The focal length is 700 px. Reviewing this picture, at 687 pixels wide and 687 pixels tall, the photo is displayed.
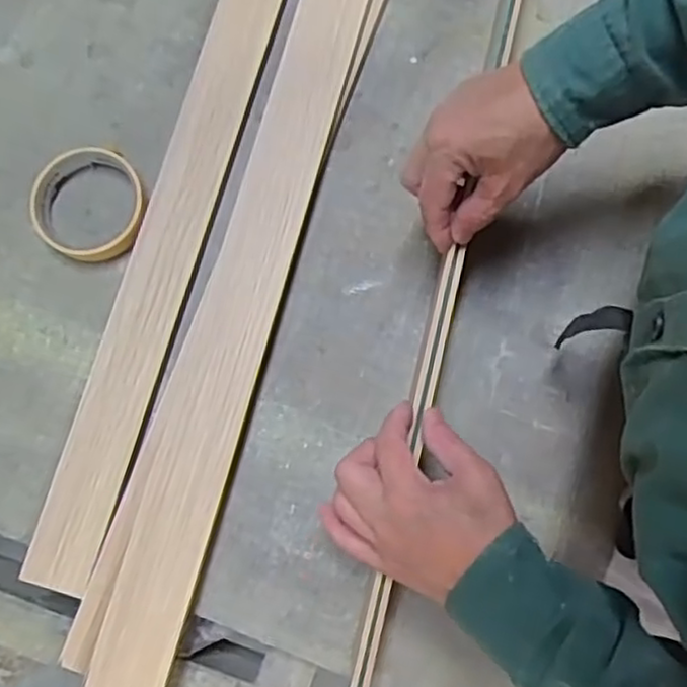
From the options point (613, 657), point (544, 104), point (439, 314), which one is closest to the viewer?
point (613, 657)

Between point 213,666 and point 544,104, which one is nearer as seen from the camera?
point 544,104

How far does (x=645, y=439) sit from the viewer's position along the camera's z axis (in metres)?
0.340

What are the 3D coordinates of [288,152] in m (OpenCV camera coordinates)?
(-0.044, -0.152, 0.557)

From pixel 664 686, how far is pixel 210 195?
45.2 cm

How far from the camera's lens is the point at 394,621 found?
513 mm

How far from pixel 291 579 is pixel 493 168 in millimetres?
327

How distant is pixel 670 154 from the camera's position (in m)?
0.566

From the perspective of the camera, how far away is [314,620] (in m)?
0.521

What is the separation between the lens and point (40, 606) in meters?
0.548

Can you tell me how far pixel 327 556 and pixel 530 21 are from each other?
46.1 centimetres

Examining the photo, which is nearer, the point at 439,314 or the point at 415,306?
the point at 439,314

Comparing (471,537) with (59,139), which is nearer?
(471,537)

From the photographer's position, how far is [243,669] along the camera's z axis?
0.557 meters

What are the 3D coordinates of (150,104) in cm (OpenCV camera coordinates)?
(-16.0, -19.8, 58.2)

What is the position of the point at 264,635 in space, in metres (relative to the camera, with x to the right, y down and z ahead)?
(-0.058, 0.217, 0.522)

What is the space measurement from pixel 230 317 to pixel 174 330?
58 mm

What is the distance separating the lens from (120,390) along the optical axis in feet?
1.771

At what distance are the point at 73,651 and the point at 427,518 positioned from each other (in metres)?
0.283

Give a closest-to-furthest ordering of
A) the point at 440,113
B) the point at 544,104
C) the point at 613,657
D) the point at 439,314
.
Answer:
the point at 613,657 < the point at 544,104 < the point at 440,113 < the point at 439,314

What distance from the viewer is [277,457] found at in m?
0.539

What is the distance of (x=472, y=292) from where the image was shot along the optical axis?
0.557m

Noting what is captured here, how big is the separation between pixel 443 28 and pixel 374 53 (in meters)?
0.063
